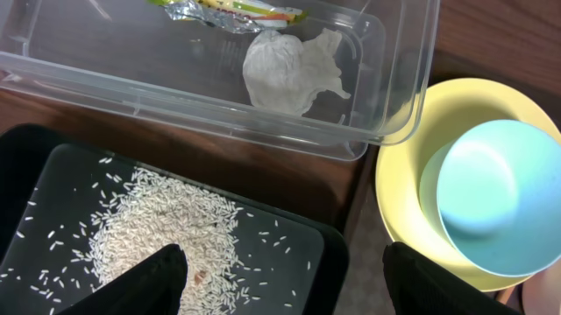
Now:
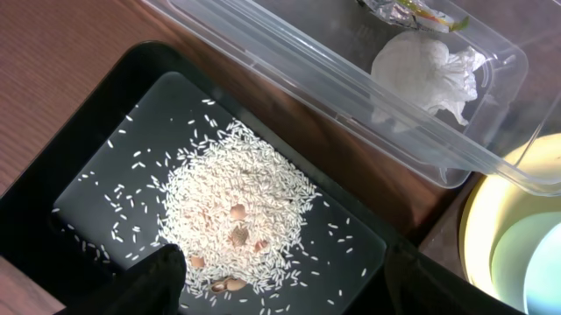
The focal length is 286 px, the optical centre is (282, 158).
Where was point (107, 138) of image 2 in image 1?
[15, 230]
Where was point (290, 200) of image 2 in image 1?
[214, 224]
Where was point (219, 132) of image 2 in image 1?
[125, 185]
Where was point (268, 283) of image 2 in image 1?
[222, 309]
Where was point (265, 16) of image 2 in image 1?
[82, 75]
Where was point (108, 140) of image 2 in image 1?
[17, 232]
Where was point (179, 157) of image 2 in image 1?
[94, 222]
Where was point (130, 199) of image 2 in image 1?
[58, 280]
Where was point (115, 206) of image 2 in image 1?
[45, 292]
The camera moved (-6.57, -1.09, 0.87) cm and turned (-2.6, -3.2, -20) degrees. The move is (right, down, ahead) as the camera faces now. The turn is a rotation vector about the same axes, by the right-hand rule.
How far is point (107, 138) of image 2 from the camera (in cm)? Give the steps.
Same point in image 1: (15, 230)
Lens distortion: small
Without the rotation = (15, 230) rotated by (2.6, 3.2, 20) degrees = (38, 126)
Shift in x = 38 − 107 = -69 px
Pixels from centre = 38 − 282 = -244 px
Depth = (focal length × move right − pixels from centre × move ahead) / shift = (286 × (-6.57) − (-244) × 0.87) / (-69) = (-1879.02 − (-212.28)) / (-69) = -1666.74 / (-69) = 24.2 cm
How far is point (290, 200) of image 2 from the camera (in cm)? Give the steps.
Same point in image 1: (214, 224)
Lens distortion: small
Without the rotation = (214, 224) rotated by (2.6, 3.2, 20) degrees = (215, 186)
Shift in x = 215 − 290 = -75 px
Pixels from centre = 215 − 282 = -67 px
Depth = (focal length × move right − pixels from centre × move ahead) / shift = (286 × (-6.57) − (-67) × 0.87) / (-75) = (-1879.02 − (-58.29)) / (-75) = -1820.73 / (-75) = 24.3 cm
